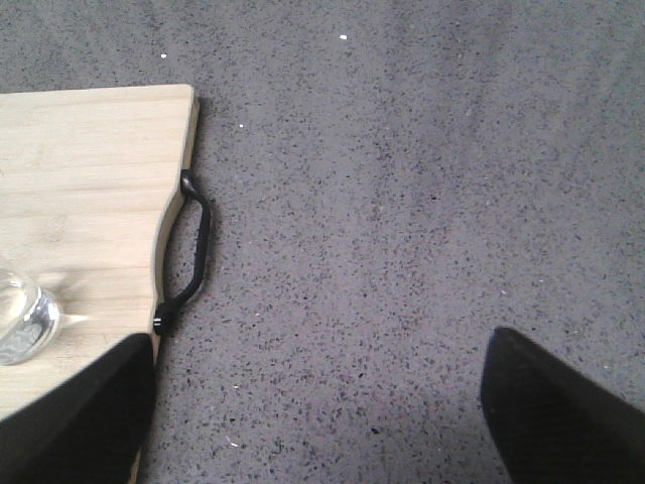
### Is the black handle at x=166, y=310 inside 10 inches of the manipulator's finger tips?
Yes

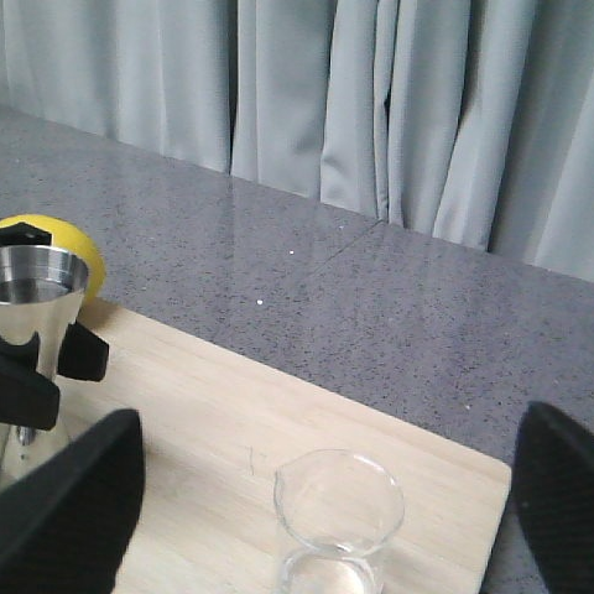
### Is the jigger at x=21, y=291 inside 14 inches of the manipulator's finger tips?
Yes

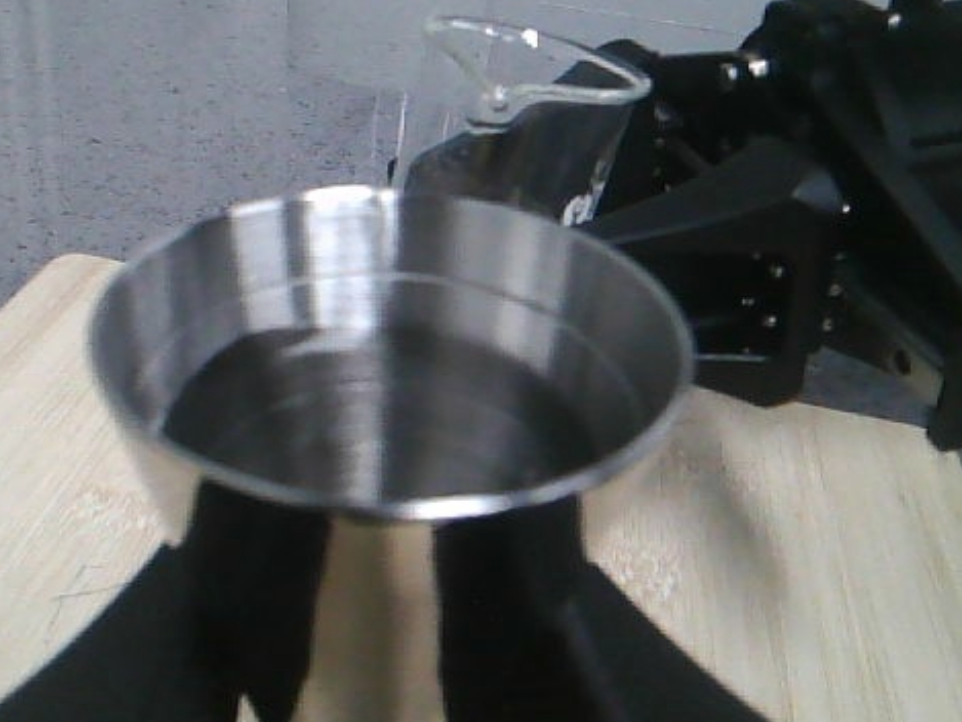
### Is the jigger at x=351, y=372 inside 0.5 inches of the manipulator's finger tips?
No

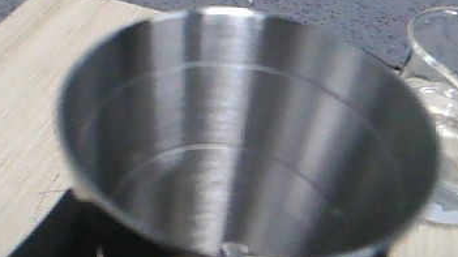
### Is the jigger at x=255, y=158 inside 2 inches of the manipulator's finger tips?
Yes

